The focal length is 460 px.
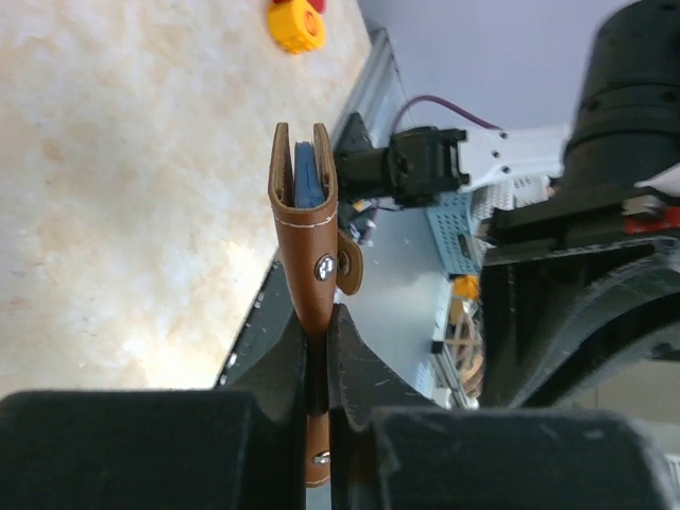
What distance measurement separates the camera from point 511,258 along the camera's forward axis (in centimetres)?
22.1

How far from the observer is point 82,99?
27.2 cm

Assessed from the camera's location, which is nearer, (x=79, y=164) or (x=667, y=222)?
(x=667, y=222)

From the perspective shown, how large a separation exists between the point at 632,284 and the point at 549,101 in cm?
69.6

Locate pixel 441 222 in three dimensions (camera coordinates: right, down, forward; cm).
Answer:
(19.9, -6.4, 91.7)

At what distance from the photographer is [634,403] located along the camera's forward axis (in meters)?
3.829

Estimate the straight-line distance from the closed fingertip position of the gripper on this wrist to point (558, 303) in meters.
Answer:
0.112

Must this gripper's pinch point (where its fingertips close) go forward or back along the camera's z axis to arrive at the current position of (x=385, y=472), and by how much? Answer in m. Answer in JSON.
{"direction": "back", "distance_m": 0.117}

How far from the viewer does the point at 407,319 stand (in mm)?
799

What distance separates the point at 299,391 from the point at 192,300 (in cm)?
29.1

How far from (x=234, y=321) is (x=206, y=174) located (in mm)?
127

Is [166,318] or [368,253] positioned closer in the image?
[166,318]

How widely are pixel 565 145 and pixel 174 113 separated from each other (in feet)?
0.872

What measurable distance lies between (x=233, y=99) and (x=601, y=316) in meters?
0.337

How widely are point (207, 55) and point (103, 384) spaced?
0.265 metres

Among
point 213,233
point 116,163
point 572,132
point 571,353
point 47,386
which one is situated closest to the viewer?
point 571,353

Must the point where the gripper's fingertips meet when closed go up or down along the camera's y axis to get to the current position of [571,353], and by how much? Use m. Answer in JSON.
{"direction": "down", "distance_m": 0.022}

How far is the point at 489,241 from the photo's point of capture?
0.772 ft

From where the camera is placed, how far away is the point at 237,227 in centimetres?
40.4

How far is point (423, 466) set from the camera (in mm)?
31

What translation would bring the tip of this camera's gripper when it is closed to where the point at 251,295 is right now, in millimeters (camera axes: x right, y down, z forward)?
(-76, 18, 272)

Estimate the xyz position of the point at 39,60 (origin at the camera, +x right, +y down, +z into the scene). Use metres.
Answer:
(-0.169, -0.110, 0.249)

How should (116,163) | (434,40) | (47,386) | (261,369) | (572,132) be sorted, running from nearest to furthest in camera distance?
(261,369) < (572,132) < (47,386) < (116,163) < (434,40)

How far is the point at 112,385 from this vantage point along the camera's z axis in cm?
28.7

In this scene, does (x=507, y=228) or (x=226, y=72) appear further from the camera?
(x=226, y=72)

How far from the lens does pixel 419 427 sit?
3.3 cm

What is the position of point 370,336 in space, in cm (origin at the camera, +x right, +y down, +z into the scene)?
(4.2, 11.6, 65.6)
